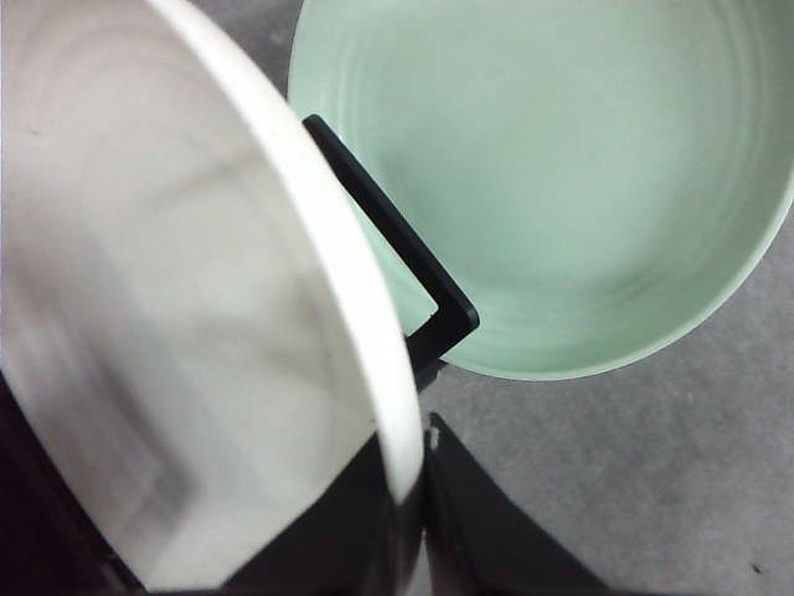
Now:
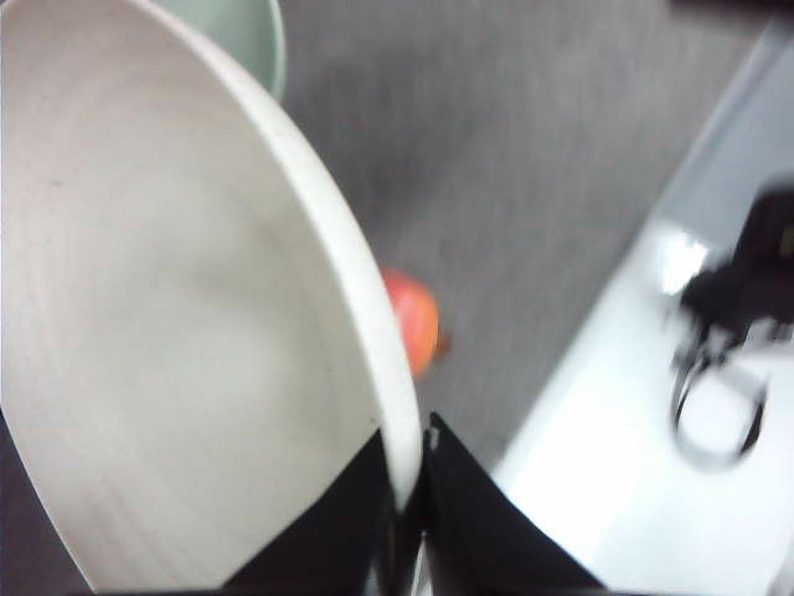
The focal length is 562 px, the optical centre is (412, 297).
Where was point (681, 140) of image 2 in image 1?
out of view
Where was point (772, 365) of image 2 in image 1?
out of view
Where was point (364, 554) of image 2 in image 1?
on the gripper
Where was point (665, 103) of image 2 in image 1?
out of view
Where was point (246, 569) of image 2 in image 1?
on the gripper
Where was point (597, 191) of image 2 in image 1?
out of view
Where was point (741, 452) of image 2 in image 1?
out of view
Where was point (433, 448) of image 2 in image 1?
on the gripper
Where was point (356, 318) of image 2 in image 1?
moved
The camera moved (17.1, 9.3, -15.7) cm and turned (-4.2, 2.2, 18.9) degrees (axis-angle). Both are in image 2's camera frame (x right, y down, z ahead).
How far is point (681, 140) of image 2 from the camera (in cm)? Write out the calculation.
In image 1: out of view, so can't triangulate
Depth ~ 53.5 cm
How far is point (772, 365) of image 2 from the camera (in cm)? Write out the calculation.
In image 1: out of view, so can't triangulate
Depth ~ 47.2 cm
